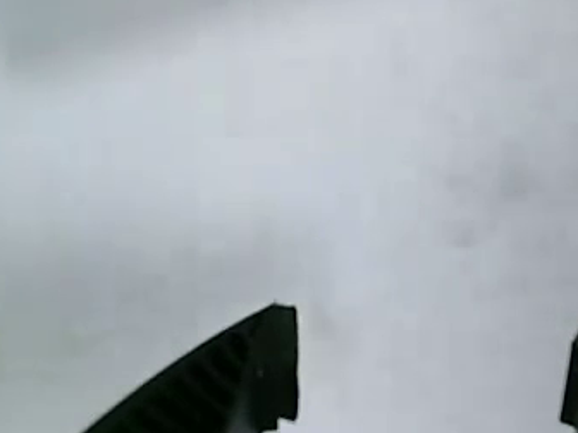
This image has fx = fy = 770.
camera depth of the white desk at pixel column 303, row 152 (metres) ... 0.199
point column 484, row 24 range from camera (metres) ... 0.196
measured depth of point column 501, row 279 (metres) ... 0.192
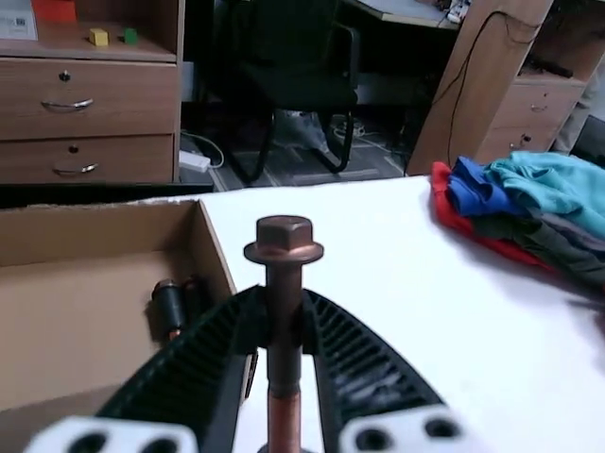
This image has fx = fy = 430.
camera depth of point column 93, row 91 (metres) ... 1.065
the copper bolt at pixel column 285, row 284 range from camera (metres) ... 0.124
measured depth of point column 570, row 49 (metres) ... 1.737
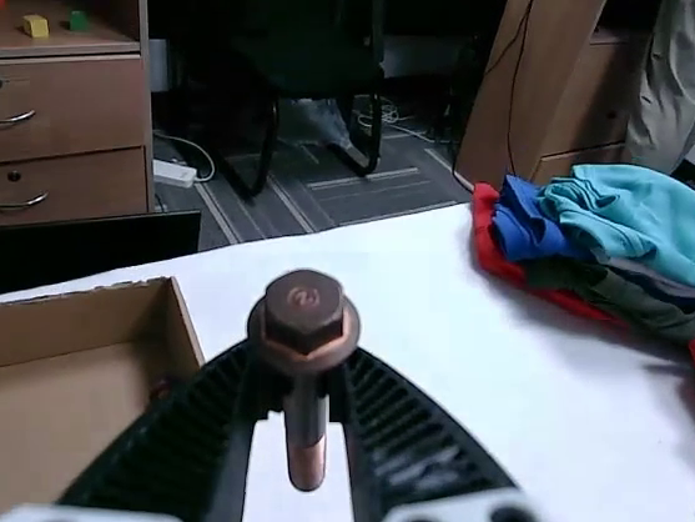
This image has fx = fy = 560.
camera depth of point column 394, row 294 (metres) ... 0.480
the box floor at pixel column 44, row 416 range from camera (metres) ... 0.344
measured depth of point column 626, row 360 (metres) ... 0.463
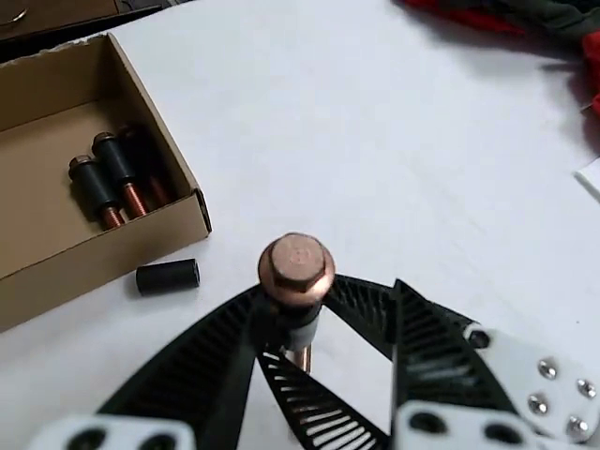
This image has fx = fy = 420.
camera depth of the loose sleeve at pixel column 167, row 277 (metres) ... 0.261
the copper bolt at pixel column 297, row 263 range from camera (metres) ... 0.113
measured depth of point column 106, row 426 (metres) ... 0.072
